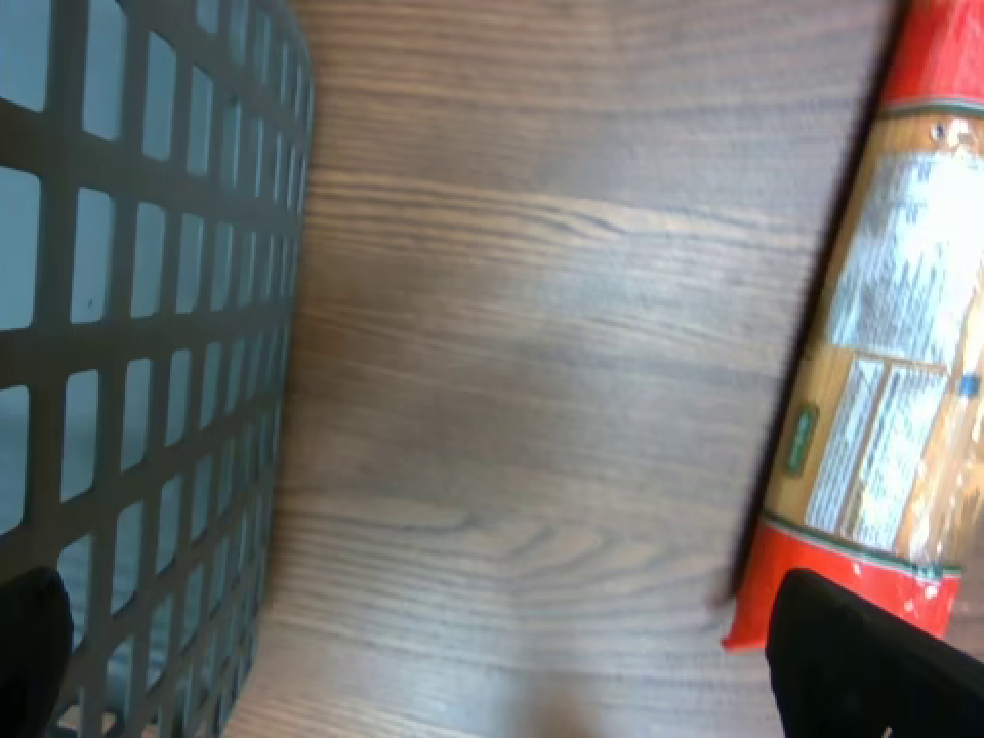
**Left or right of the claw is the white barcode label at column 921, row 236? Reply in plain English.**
In this image, the white barcode label at column 921, row 236 sits on the gripper's right.

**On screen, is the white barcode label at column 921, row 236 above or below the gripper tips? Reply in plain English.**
The white barcode label at column 921, row 236 appears above the gripper tips in the 2D image.

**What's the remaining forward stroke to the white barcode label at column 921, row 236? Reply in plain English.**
Only counting the approach direction, the white barcode label at column 921, row 236 is forward of the fingertip plane by 18.9 centimeters.

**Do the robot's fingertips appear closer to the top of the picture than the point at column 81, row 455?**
No.

